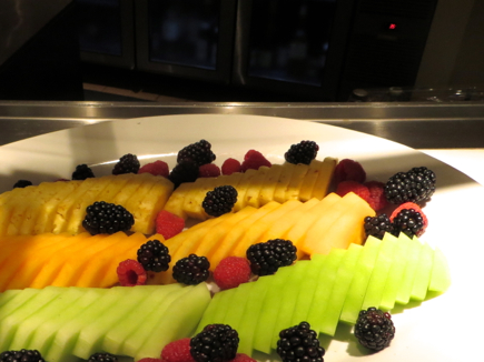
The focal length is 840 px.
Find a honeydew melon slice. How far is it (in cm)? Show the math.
Pixel: (334, 289)
Edge pixels: (318, 332), (354, 243)
Size in the image = sqrt((354 - 318)^2 + (332 - 243)^2) = 96 px
True size ≈ 5.5 cm
Distance = focal length * true size / size in the image = 840 * 5.5 / 96 = 48.1 cm
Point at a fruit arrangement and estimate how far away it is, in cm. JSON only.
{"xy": [160, 273], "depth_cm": 53.3}
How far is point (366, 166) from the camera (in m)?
0.607
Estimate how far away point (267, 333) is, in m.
0.465
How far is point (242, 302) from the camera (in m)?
0.487
